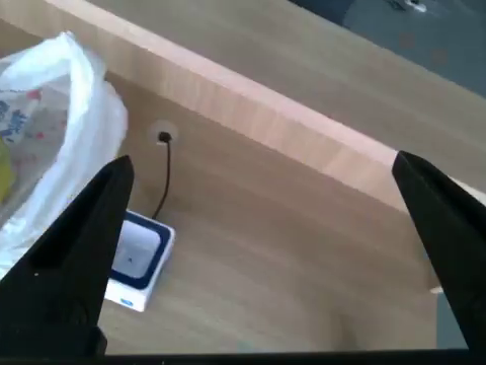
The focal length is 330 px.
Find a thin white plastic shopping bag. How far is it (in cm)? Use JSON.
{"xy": [58, 107], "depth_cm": 56.6}
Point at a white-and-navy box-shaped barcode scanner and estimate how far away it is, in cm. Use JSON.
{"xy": [146, 242], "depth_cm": 44.5}
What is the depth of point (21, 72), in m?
0.452
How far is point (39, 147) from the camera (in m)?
0.531
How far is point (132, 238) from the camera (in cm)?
44.2
